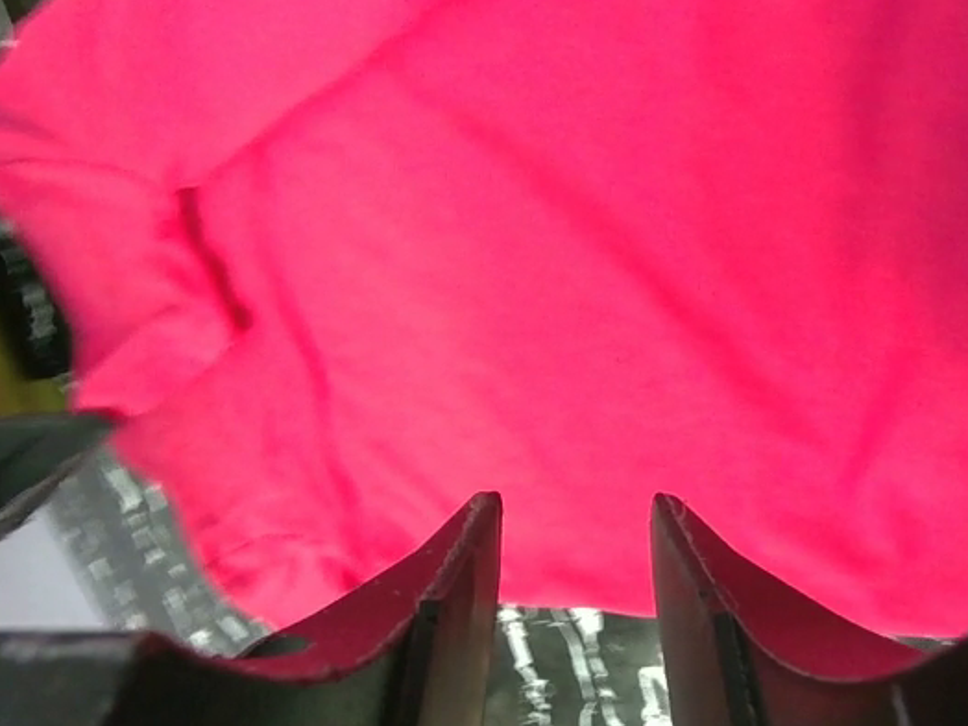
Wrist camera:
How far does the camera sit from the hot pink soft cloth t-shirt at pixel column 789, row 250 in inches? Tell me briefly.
I'd say 7.4 inches.
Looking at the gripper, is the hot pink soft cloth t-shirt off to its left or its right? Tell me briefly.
Right for the hot pink soft cloth t-shirt.
